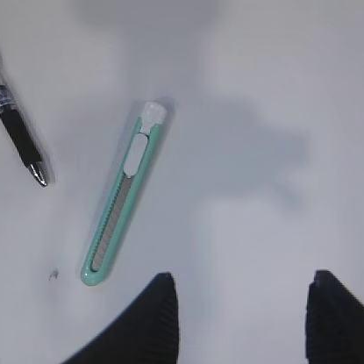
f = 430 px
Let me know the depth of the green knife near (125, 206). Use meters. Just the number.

0.286

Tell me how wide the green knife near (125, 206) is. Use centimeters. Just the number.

1.8

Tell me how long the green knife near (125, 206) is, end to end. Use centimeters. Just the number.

12.8

